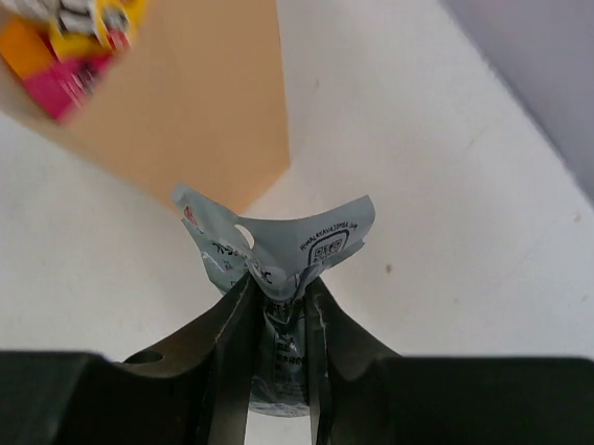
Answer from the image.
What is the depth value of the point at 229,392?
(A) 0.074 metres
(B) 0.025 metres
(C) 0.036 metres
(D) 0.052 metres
A

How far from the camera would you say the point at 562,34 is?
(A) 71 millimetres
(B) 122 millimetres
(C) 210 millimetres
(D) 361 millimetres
D

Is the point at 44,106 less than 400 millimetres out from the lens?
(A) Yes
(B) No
A

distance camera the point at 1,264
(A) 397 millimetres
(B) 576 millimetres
A

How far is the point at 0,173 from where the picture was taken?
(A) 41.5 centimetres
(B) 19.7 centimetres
A

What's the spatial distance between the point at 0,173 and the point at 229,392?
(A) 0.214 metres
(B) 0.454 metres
B

